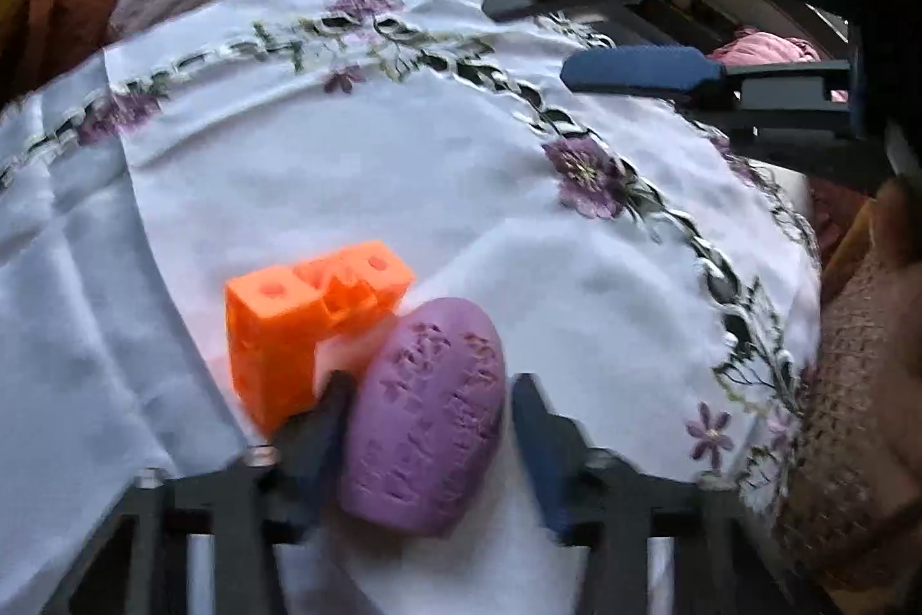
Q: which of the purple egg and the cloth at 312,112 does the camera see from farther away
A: cloth
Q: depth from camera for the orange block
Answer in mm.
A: 92
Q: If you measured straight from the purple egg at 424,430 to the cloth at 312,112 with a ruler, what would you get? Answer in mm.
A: 168
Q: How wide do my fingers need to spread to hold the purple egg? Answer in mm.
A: 40
